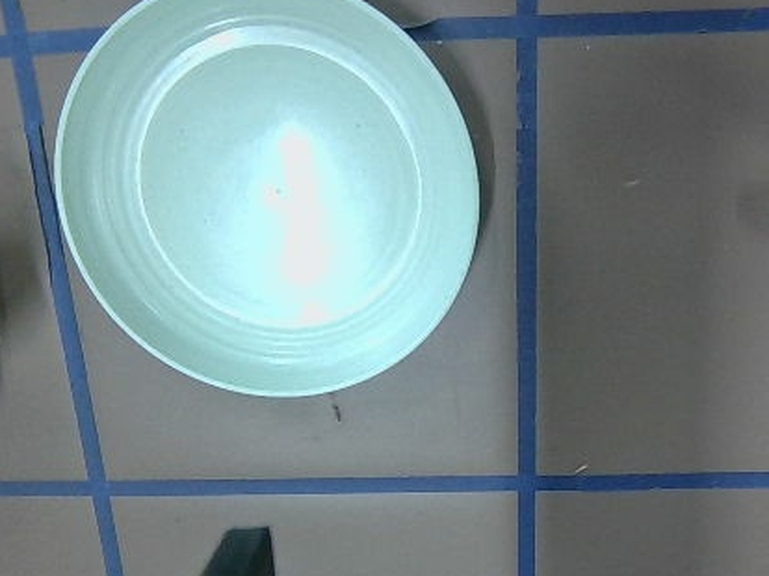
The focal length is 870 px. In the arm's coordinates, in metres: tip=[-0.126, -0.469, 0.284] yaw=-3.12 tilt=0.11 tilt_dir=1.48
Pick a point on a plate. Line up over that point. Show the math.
Plate: pixel (264, 170)
Where the gripper would land: (513, 229)
Offset right in the image ≈ -0.119 m
Offset up in the image ≈ 0.033 m
Image right, in the arm's axes = (cos(yaw), sin(yaw)) = (cos(-3.12), sin(-3.12)) = (-1.000, -0.022)
Image up, in the arm's axes = (-sin(yaw), cos(yaw)) = (0.022, -1.000)
Move = offset right * image right + offset up * image up = -0.119 * (-1.000, -0.022) + 0.033 * (0.022, -1.000) = (0.120, -0.030) m
Goal = tip + move = (-0.126, -0.469) + (0.120, -0.030) = (-0.006, -0.499) m
Length of the move = sqrt(0.120^2 + (-0.030)^2) = 0.124 m
Lined up already (within 0.02 m)? 0.124 >= 0.02, so no
